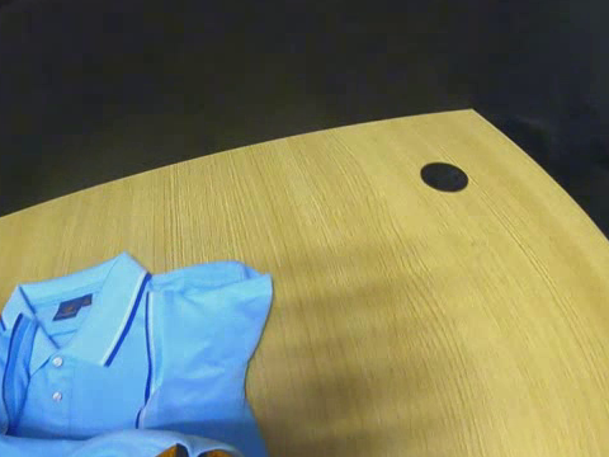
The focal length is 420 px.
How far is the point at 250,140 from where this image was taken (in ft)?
1.591

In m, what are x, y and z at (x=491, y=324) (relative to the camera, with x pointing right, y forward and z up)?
(0.155, 0.296, -0.078)

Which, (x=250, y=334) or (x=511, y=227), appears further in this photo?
(x=511, y=227)

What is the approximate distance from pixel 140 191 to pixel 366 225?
0.271 meters

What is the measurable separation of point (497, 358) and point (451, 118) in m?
0.383

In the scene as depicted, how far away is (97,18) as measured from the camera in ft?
1.008

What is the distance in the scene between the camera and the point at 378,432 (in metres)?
0.238

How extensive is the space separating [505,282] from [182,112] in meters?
0.379

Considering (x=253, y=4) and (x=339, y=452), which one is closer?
(x=339, y=452)

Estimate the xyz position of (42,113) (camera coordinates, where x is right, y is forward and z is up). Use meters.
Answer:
(-0.276, 0.367, 0.157)

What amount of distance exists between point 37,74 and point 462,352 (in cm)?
48.5

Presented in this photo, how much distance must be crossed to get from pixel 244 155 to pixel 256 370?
12.25 inches

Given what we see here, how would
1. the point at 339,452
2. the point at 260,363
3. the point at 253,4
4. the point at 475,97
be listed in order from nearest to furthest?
the point at 339,452
the point at 260,363
the point at 253,4
the point at 475,97

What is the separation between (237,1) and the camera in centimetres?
33.7

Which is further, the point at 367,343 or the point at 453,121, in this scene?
the point at 453,121

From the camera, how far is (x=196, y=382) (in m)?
0.262

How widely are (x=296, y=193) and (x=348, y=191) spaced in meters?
0.055

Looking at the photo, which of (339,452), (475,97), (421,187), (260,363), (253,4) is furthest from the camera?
(475,97)

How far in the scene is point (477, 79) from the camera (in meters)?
0.466

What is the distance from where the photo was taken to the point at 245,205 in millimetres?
423

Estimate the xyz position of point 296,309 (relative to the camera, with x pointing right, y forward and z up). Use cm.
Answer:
(-0.5, 31.8, -7.2)

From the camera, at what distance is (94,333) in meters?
0.303

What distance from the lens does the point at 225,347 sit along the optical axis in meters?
0.285
